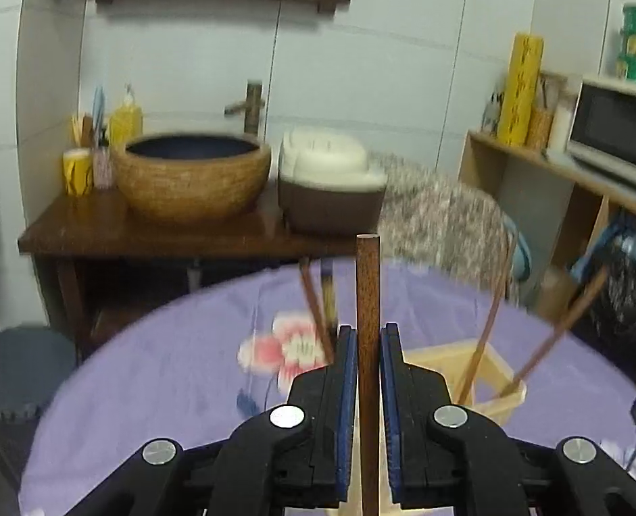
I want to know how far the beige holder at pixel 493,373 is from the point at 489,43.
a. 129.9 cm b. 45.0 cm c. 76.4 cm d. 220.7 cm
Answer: a.
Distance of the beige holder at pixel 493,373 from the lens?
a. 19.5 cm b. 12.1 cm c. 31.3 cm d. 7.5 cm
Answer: c.
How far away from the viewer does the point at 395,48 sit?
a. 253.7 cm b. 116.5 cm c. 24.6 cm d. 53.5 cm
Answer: b.
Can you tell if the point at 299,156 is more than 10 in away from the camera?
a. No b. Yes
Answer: b.
